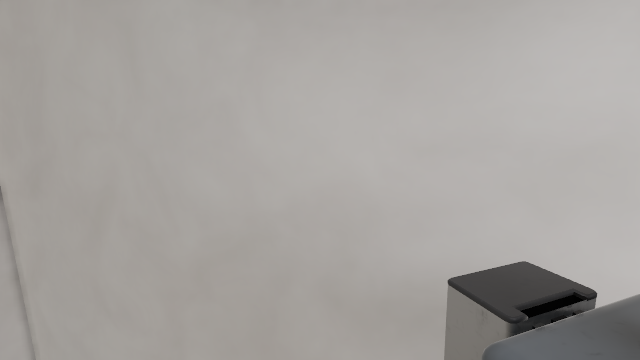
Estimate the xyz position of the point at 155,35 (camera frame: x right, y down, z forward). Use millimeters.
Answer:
(-516, -453, 1027)

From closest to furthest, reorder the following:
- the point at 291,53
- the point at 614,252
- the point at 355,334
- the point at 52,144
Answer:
the point at 614,252 → the point at 291,53 → the point at 355,334 → the point at 52,144

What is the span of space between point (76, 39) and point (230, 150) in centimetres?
77.0

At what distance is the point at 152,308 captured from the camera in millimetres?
1275

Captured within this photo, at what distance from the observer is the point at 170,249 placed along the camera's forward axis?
3.846 feet

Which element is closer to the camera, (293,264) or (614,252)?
(614,252)

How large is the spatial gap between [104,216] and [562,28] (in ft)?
5.050

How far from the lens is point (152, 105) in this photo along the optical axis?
108.5 cm

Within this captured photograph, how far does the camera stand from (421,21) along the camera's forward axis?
0.708 m

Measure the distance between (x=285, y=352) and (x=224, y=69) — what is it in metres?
0.882

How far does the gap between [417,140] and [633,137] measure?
1.250 feet

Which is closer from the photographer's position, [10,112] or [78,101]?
[78,101]

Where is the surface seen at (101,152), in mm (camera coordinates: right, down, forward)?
(-826, -104, 1239)

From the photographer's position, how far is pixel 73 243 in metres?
1.427

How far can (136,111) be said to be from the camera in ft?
3.680

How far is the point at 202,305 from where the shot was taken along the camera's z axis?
3.785ft

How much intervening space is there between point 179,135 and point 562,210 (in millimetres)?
1044

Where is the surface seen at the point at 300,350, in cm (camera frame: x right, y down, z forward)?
(-6.0, 52.3, 100.6)

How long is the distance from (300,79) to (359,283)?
0.562 metres

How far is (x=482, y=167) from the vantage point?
0.708 metres

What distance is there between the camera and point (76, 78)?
1.224 metres

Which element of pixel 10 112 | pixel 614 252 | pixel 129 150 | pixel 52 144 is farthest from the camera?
pixel 10 112

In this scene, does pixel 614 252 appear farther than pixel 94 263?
No
